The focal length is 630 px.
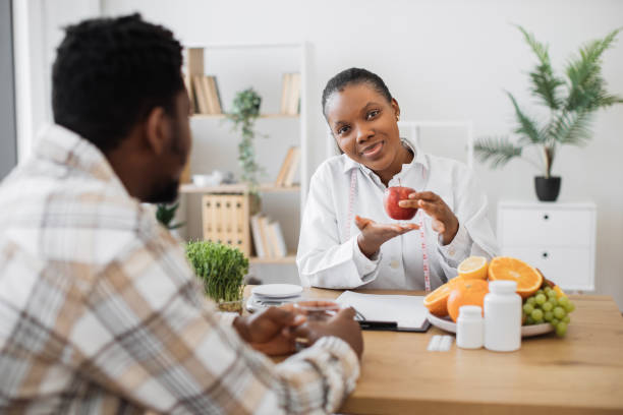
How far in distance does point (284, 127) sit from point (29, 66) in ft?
5.53

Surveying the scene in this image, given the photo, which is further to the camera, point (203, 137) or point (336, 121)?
point (203, 137)

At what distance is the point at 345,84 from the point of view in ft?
6.58

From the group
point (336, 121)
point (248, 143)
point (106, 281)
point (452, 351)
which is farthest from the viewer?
point (248, 143)

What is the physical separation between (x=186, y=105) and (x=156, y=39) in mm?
128

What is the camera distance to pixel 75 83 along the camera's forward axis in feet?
2.94

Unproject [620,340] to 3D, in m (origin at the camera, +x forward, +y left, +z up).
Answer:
(1.39, -0.68, -0.29)

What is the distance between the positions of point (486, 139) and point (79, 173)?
3.72m

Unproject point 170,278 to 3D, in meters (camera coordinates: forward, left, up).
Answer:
(0.86, 0.19, -0.10)

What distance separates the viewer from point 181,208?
463 cm

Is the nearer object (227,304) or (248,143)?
(227,304)

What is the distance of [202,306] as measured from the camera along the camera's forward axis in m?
0.91

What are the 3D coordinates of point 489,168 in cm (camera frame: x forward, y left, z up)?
(433, -121, 27)

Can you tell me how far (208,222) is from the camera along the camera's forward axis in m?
4.21

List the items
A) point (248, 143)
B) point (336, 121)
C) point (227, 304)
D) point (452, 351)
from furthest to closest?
point (248, 143), point (336, 121), point (227, 304), point (452, 351)

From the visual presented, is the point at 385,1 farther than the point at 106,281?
Yes

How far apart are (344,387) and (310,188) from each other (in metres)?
1.18

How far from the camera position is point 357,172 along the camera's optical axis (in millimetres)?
2170

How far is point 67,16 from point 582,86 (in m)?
3.28

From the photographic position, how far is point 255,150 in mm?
4508

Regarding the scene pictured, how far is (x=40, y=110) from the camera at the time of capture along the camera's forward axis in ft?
12.9

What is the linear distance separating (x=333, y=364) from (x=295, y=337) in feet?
0.61

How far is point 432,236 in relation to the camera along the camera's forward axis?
2.05 meters
